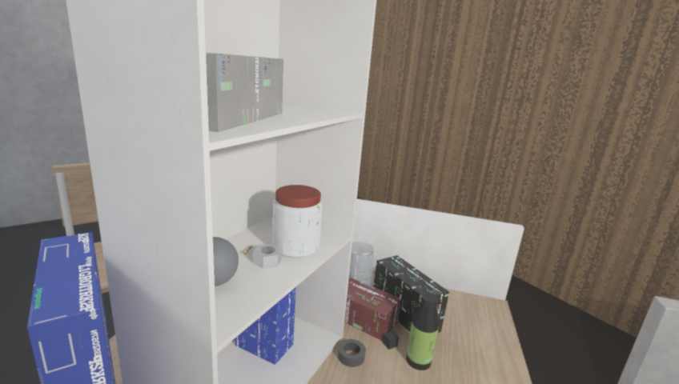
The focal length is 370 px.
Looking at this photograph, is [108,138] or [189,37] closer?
[189,37]

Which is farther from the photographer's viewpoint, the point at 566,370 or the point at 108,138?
the point at 566,370

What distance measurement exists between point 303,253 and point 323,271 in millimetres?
158

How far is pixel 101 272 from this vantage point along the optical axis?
5.066 ft

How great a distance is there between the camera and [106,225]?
429 mm

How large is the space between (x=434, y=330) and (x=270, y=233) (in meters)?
0.344

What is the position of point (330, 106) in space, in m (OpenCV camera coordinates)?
(-0.016, -0.145, 0.636)

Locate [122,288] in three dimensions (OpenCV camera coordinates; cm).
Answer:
(-26.0, 11.6, 44.8)

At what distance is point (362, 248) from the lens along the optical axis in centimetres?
88.2

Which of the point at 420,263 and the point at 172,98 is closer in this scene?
the point at 172,98

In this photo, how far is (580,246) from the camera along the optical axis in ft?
7.575

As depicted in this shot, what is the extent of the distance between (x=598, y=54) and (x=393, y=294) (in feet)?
6.877

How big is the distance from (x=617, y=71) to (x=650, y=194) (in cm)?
69.0

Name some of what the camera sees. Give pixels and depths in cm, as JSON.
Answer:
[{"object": "nut", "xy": [267, 258], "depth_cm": 55.6}, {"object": "bottle", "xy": [423, 333], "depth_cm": 67.3}, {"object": "cube", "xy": [390, 340], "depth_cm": 73.7}]

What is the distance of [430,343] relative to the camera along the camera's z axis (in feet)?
2.233

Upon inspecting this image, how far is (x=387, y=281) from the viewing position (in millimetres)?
846

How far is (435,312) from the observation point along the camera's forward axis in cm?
67.2

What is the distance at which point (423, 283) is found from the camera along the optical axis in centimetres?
79.3
